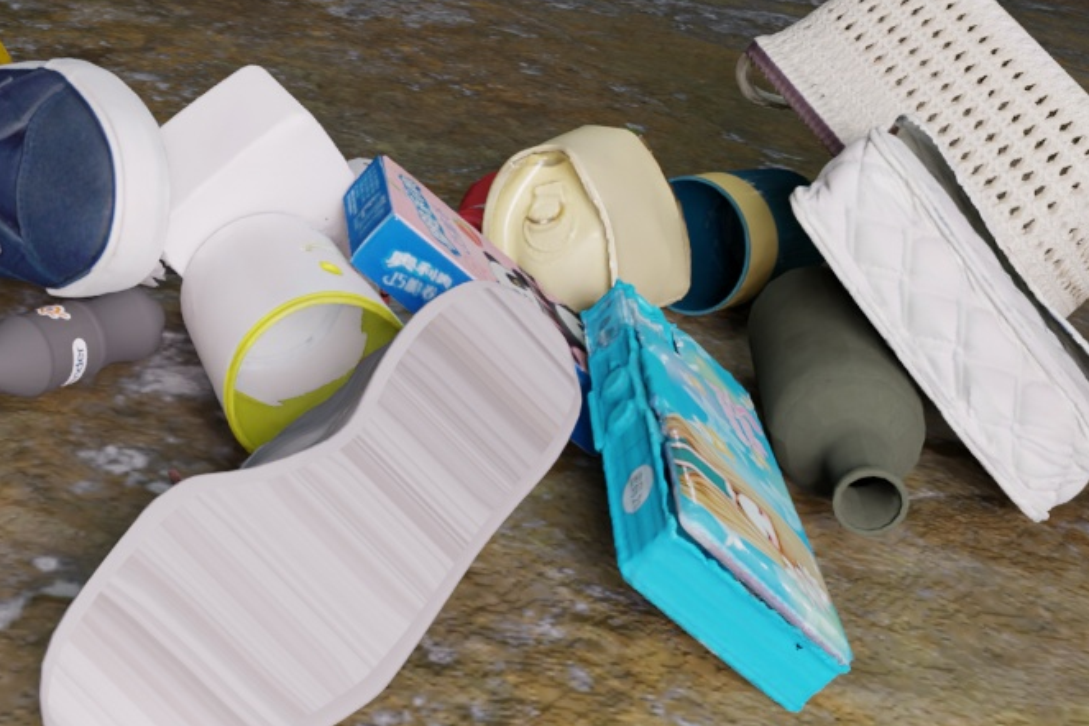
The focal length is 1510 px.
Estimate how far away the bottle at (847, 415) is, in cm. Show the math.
Endpoints: (755, 298), (907, 509)
Physical size ≈ 12.4 cm
Size in pixels = sqrt((907 - 755)^2 + (509 - 298)^2) = 260 px
Depth = focal length * physical size / size in pixels = 1510 * 12.4 / 260 = 72.0 cm
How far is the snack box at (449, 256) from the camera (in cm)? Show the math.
Endpoints: (347, 192), (587, 392)
Physical size ≈ 14.6 cm
Size in pixels = sqrt((587 - 347)^2 + (392 - 192)^2) = 312 px
Depth = focal length * physical size / size in pixels = 1510 * 14.6 / 312 = 70.7 cm
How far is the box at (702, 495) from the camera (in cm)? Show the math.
Endpoints: (615, 285), (789, 710)
Physical size ≈ 18.9 cm
Size in pixels = sqrt((789 - 615)^2 + (710 - 285)^2) = 459 px
Depth = focal length * physical size / size in pixels = 1510 * 18.9 / 459 = 62.2 cm
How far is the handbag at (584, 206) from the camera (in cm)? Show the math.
Endpoints: (479, 226), (685, 225)
Physical size ≈ 11.3 cm
Size in pixels = sqrt((685 - 479)^2 + (226 - 225)^2) = 206 px
Depth = focal length * physical size / size in pixels = 1510 * 11.3 / 206 = 82.8 cm
